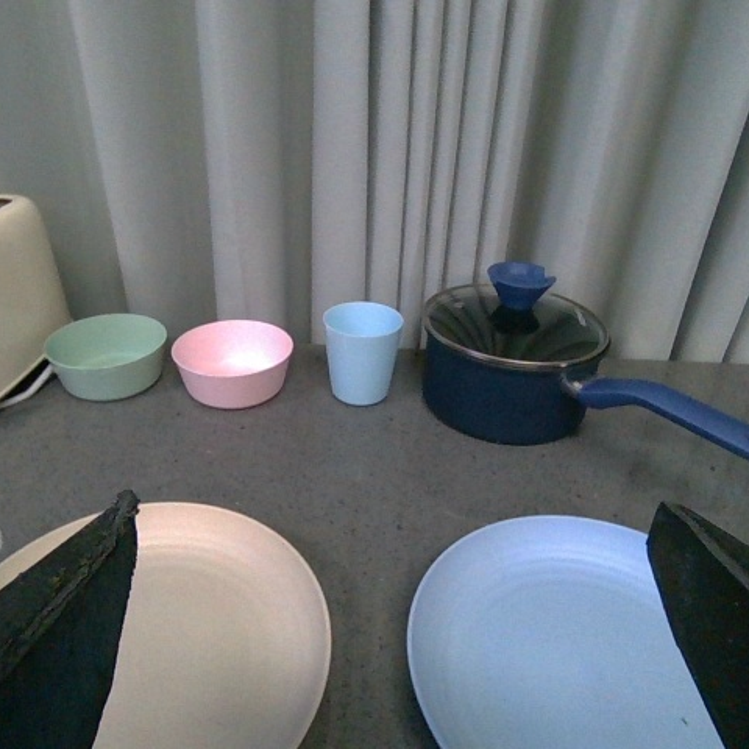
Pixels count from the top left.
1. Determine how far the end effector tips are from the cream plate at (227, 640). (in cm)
30.3
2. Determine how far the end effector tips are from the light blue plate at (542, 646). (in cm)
32.5
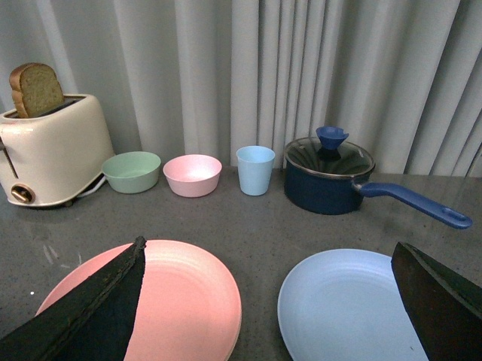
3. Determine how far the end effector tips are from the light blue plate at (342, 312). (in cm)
32.4
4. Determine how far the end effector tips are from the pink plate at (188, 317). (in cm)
29.6
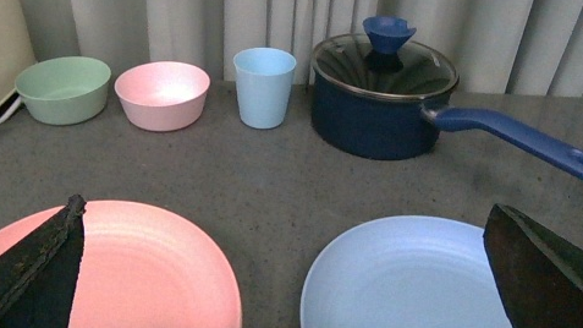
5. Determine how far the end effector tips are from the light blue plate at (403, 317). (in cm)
32.5
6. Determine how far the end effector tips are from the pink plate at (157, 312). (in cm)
30.2
